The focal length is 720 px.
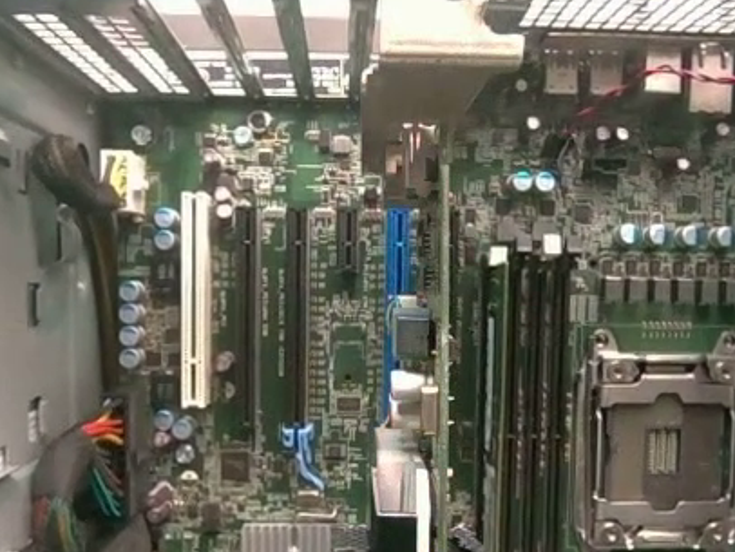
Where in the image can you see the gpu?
[406, 502]

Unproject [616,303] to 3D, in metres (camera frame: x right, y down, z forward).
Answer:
(0.105, 0.012, 0.301)

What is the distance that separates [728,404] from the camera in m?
0.297

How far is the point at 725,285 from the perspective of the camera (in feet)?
0.973

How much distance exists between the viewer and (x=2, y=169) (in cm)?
21.6

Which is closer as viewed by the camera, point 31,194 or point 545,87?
point 31,194

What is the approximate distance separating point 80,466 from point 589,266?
0.212 m

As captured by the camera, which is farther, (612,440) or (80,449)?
(612,440)

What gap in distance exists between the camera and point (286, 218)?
293 mm

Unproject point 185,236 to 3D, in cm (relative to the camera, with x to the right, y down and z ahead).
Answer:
(-7.2, -1.5, 28.5)

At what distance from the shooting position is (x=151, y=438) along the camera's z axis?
11.33 inches

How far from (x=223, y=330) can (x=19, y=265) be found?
0.295 feet

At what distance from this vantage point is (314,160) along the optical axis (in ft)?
0.981

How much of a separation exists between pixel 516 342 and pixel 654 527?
0.100 meters

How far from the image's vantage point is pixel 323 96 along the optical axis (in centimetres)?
29.4

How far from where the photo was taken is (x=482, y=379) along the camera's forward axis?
0.972 feet

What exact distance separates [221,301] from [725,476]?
228mm
